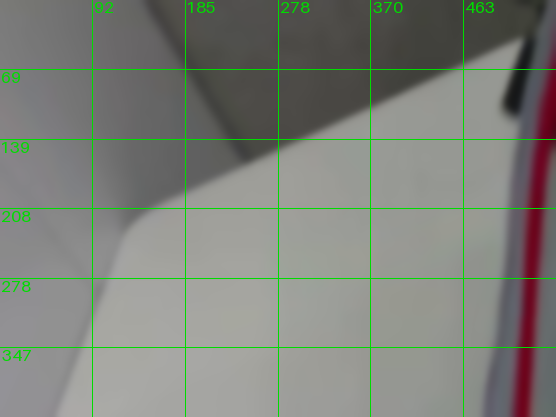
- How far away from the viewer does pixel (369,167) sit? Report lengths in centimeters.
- 68.1 centimetres
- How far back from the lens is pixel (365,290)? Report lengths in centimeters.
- 56.2 centimetres
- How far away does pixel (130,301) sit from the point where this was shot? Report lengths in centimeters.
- 71.0 centimetres
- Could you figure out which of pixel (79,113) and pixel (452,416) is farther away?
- pixel (79,113)
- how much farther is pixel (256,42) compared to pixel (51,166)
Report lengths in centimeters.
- 29.8 centimetres
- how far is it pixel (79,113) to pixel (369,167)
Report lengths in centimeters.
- 25.4 centimetres
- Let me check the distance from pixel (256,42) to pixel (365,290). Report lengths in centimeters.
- 52.8 centimetres
